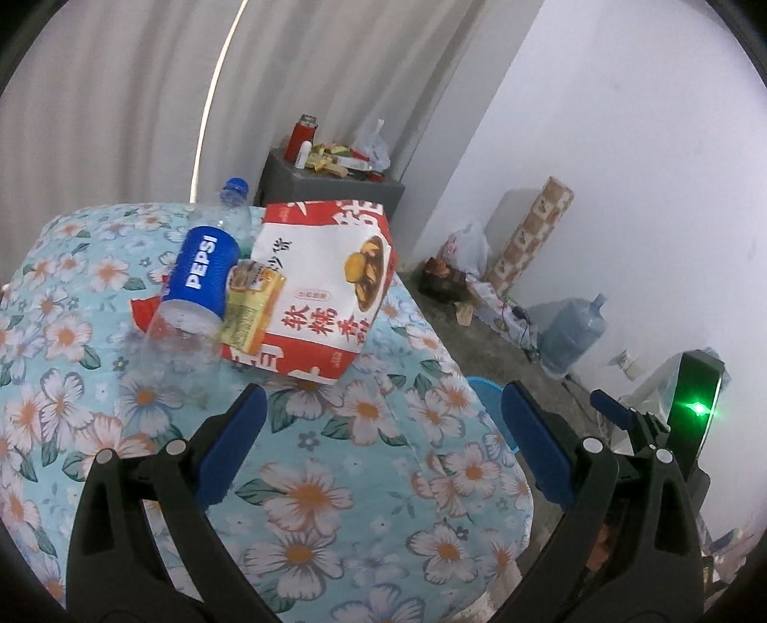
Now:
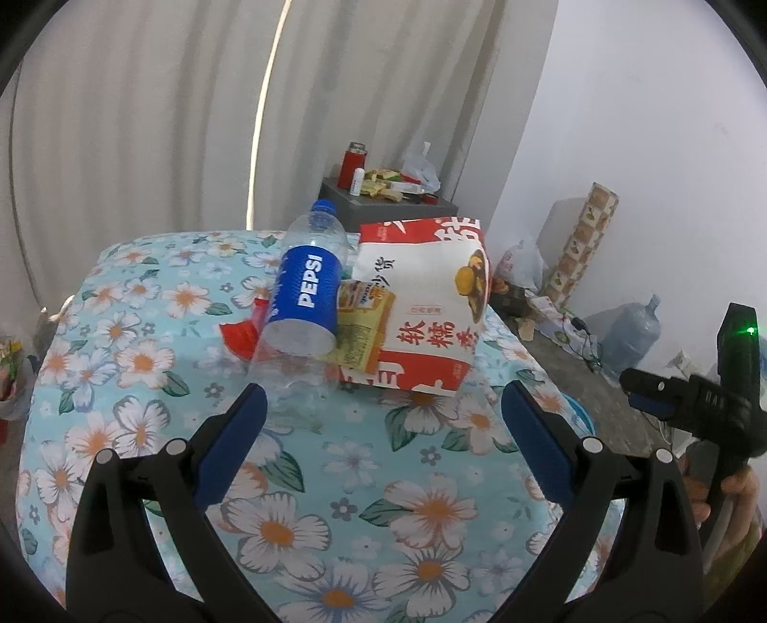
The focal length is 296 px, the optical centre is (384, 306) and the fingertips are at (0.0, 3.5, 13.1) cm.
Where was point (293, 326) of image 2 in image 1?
[180, 306]
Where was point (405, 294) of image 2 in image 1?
[295, 278]
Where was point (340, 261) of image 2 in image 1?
[237, 241]
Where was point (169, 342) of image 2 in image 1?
[89, 316]
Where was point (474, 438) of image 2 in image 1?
[357, 428]
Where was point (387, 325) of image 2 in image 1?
[274, 307]
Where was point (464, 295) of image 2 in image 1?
[351, 282]
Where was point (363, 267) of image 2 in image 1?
[261, 248]
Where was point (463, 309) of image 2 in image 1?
[348, 296]
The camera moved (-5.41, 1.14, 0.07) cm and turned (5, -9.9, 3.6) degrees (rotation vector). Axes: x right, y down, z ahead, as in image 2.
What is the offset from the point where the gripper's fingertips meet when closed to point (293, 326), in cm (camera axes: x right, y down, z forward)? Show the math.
Match in image 1: (180, 306)
Lens distortion: too large to triangulate
Estimated depth ≈ 21.2 cm
Right of the camera ≈ -6.8 cm
Down from the camera ≈ 1.5 cm
Offset = (right, down, depth) - fingertips = (-6.8, 1.5, 21.2) - (0.0, 3.5, 13.1) = (-6.8, -2.0, 8.1) cm
If I closed now, would that point be between the fingertips? no
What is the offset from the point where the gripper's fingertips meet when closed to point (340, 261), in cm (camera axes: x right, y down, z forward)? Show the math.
Match in image 1: (237, 241)
Lens distortion: too large to triangulate
Estimated depth ≈ 26.8 cm
Right of the camera = (x - centre x) · depth / focal length = (340 - 384) · 26.8 / 296 = -4.0 cm
Down from the camera = (y - centre y) · depth / focal length = (261 - 306) · 26.8 / 296 = -4.1 cm
Offset = (right, down, depth) - fingertips = (-4.0, -4.1, 26.8) - (0.0, 3.5, 13.1) = (-4.0, -7.6, 13.7) cm
If I closed now, would that point be between the fingertips? no
